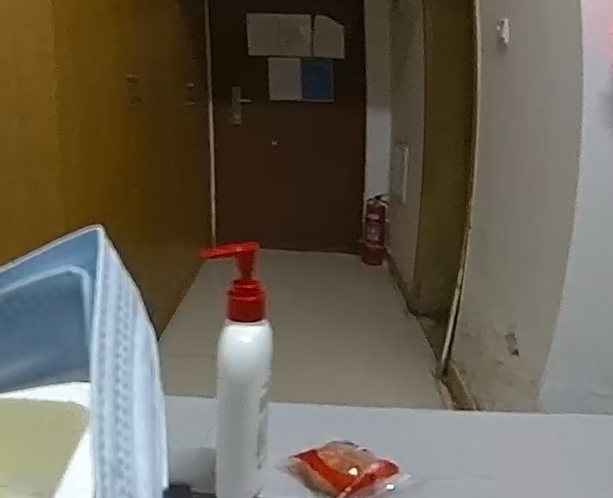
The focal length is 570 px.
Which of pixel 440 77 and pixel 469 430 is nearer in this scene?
pixel 469 430

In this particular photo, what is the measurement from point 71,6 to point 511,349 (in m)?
1.570

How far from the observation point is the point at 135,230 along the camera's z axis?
2.059 m

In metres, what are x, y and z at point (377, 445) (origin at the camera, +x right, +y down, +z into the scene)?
(0.071, 0.175, 0.503)

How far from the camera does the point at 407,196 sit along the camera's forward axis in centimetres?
320.4

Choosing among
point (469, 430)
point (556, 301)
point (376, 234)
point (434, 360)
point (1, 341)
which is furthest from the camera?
point (376, 234)

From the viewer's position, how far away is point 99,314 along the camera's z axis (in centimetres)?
10.4

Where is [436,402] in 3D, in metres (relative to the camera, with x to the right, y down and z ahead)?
(0.519, 0.560, 2.110)

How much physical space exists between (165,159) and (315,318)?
1057 millimetres

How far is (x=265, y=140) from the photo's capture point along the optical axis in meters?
3.831

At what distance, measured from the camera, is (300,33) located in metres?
3.662

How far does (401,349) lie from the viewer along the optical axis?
2560 mm

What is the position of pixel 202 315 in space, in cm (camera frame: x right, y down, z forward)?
(-51.9, 33.0, 278.4)

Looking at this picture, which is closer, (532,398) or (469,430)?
(469,430)

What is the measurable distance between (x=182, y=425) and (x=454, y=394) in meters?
1.782

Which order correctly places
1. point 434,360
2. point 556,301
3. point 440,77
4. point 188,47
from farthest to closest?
point 188,47 > point 440,77 > point 434,360 > point 556,301

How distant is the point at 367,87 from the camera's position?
3.750 m

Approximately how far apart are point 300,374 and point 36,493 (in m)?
2.043

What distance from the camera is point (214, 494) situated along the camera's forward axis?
41.5cm

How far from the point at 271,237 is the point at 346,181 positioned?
0.658 metres

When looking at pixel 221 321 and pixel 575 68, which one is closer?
pixel 575 68

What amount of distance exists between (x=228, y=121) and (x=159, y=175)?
1.488 metres

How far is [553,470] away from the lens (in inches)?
18.93
